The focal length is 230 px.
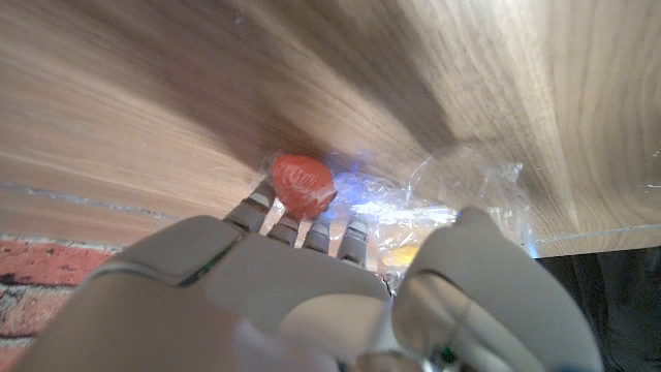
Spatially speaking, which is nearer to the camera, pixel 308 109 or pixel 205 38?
pixel 205 38

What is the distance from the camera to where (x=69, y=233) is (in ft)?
0.887

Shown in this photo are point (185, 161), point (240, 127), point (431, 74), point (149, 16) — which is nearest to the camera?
point (149, 16)

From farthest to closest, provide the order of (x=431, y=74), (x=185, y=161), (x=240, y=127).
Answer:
(x=185, y=161) > (x=240, y=127) > (x=431, y=74)

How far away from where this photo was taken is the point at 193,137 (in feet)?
0.423

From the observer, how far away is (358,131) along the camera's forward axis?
126 mm

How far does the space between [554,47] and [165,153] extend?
19.7 centimetres

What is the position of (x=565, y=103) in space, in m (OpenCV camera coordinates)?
(0.112, -0.041, 0.112)

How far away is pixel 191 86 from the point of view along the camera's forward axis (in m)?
0.100

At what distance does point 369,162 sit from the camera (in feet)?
0.498

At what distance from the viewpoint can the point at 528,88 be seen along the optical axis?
0.339 feet

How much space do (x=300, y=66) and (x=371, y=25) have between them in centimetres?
3.0

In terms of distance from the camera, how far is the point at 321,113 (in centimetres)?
11.5

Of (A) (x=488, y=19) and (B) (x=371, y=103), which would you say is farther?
(B) (x=371, y=103)

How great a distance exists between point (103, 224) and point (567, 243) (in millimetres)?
622

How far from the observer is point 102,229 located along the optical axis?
0.263 meters

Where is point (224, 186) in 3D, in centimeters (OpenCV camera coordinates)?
(-8.6, -0.6, 17.8)

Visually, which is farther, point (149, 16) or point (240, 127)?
point (240, 127)

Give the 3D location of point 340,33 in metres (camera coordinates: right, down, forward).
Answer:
(0.002, -0.053, 0.082)

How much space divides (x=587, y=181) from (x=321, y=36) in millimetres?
229

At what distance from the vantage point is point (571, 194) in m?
0.202

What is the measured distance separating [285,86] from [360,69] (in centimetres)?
3.3
